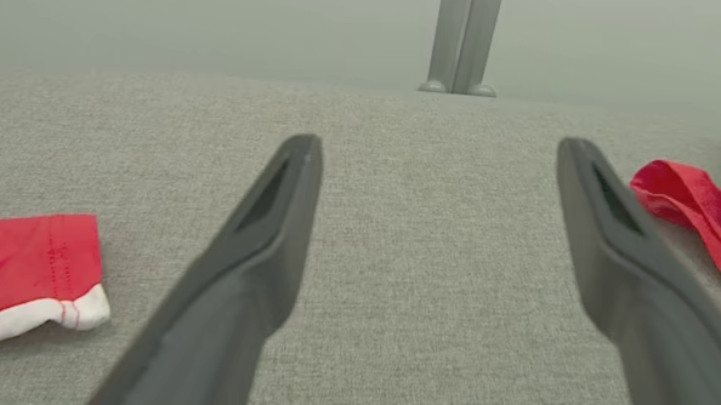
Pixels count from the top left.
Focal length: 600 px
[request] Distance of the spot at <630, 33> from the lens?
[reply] Maybe 74.7 cm.
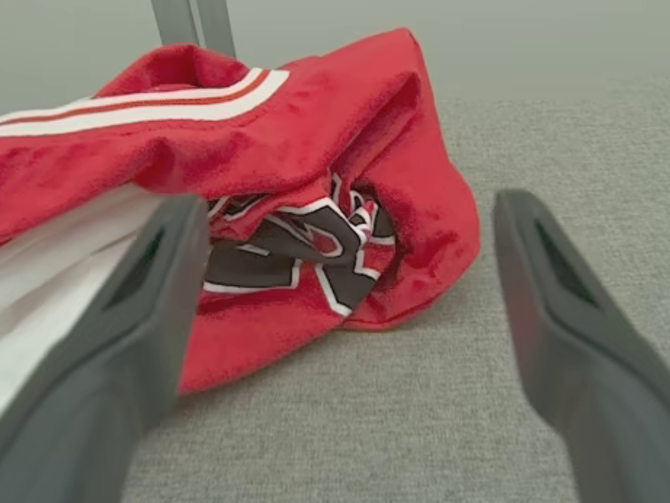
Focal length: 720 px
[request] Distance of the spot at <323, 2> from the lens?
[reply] Maybe 71.4 cm.
